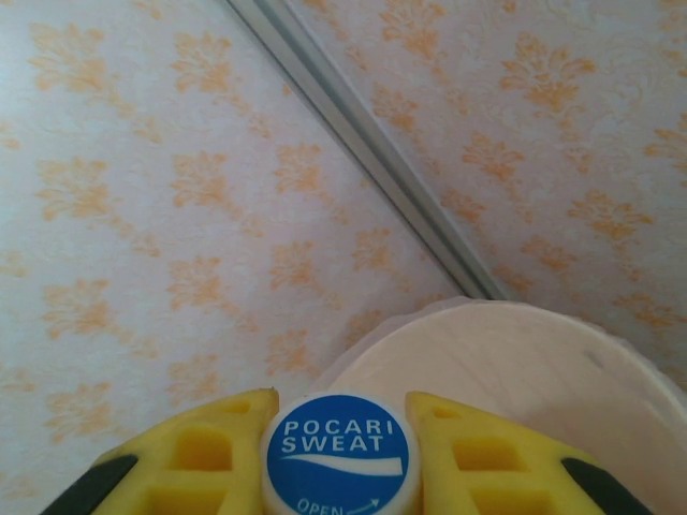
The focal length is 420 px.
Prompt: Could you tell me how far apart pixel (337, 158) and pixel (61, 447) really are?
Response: 0.356 metres

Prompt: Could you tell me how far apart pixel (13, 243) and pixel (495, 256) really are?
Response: 0.445 metres

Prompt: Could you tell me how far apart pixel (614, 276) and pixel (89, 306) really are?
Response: 0.440 metres

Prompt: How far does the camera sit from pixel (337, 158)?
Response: 0.426 metres

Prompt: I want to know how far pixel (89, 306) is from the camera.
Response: 0.341 metres

